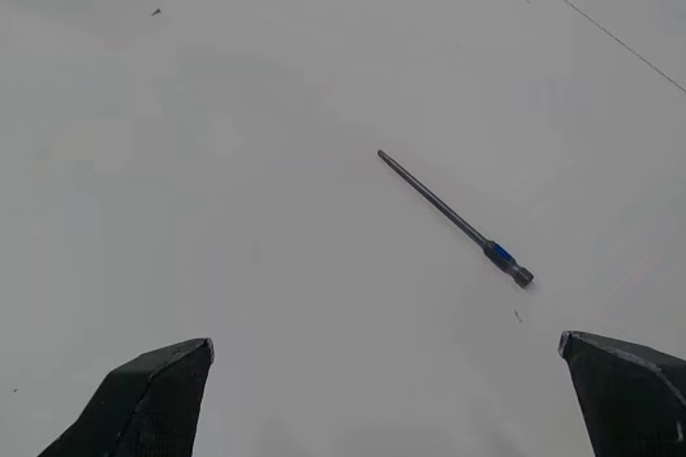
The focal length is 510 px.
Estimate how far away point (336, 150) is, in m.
0.25
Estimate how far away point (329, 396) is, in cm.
17.6
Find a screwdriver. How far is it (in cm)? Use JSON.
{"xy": [492, 248], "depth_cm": 22.2}
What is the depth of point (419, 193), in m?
0.24
